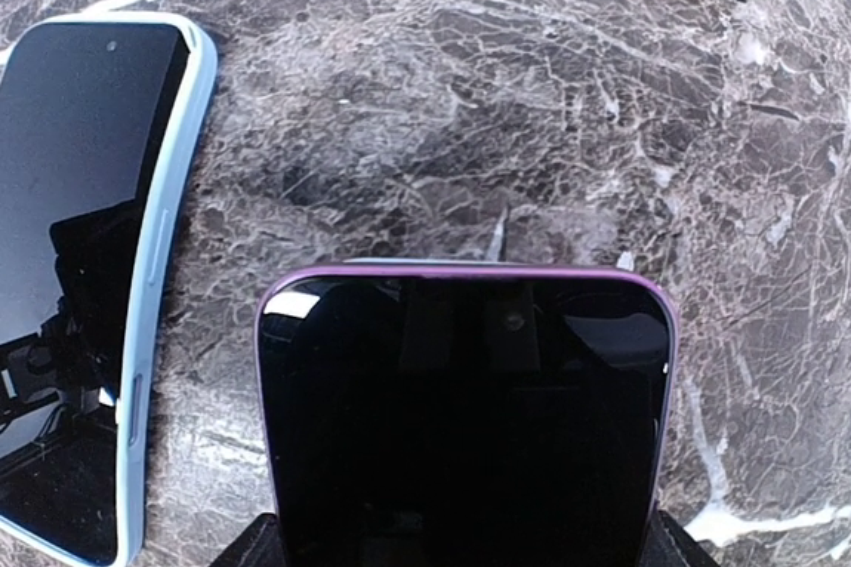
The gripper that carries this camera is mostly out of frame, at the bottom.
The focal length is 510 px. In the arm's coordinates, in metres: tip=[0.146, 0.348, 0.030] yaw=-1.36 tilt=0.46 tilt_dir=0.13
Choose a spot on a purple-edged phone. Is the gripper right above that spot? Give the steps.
Purple-edged phone: at (466, 433)
Going straight down, the gripper lands at: (461, 544)
Offset right in the picture ~ 0.002 m
Offset up in the picture ~ 0.026 m
Picture right, in the arm's axes = (cos(yaw), sin(yaw)) = (cos(-1.36), sin(-1.36)) = (0.209, -0.978)
Picture up, in the arm's axes = (-sin(yaw), cos(yaw)) = (0.978, 0.209)
Move = offset right * picture right + offset up * picture up = 0.002 * (0.209, -0.978) + 0.026 * (0.978, 0.209) = (0.026, 0.003) m
Goal = tip + move = (0.146, 0.348) + (0.026, 0.003) = (0.172, 0.351) m
Length of the move = sqrt(0.026**2 + 0.003**2) = 0.026 m
Lined up (within 0.02 m)? 0.026 >= 0.02, so no
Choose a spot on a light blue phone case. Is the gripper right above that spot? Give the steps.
Light blue phone case: at (166, 182)
Going straight down, the gripper lands at: (461, 544)
Offset right in the picture ~ -0.066 m
Offset up in the picture ~ 0.077 m
Picture right, in the arm's axes = (cos(yaw), sin(yaw)) = (cos(-1.36), sin(-1.36)) = (0.209, -0.978)
Picture up, in the arm's axes = (-sin(yaw), cos(yaw)) = (0.978, 0.209)
Move = offset right * picture right + offset up * picture up = -0.066 * (0.209, -0.978) + 0.077 * (0.978, 0.209) = (0.062, 0.081) m
Goal = tip + move = (0.146, 0.348) + (0.062, 0.081) = (0.208, 0.429) m
Length of the move = sqrt(0.062**2 + 0.081**2) = 0.102 m
Lined up (within 0.02 m)? 0.102 >= 0.02, so no
